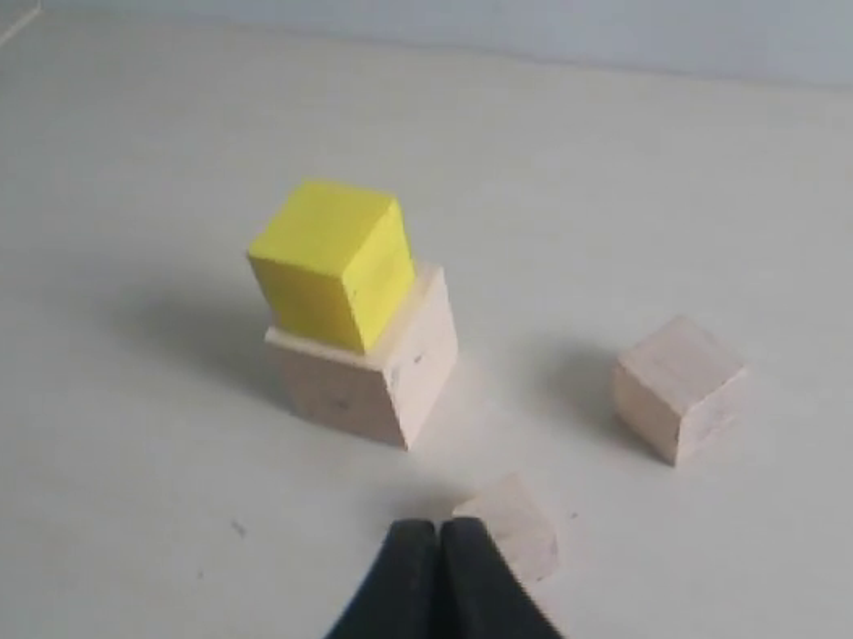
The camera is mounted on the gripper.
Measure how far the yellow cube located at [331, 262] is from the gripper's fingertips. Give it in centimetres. 29.5 centimetres
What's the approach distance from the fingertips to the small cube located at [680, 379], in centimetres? 29.3 centimetres
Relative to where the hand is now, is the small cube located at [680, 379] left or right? right
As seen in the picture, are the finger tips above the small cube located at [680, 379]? no
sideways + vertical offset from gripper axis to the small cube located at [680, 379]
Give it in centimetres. 13.6 centimetres to the right; 8.6 centimetres down
